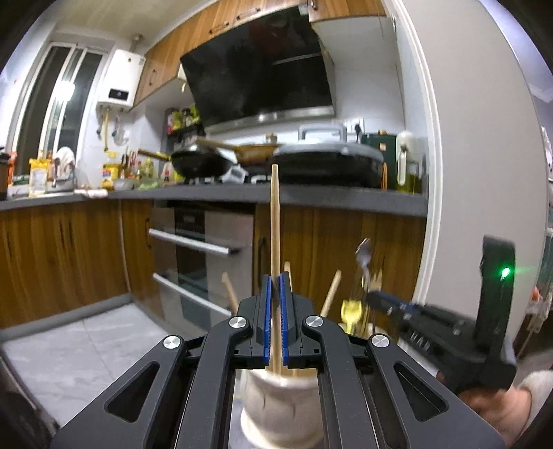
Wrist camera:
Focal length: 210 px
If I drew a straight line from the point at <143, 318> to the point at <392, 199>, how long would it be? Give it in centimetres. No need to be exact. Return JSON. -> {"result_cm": 142}
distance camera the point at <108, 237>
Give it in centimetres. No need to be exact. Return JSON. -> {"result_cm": 102}
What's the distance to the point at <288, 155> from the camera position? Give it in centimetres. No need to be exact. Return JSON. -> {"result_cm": 46}
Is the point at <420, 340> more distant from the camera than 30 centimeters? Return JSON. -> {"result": false}
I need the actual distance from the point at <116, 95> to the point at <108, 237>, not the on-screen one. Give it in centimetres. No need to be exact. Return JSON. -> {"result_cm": 116}
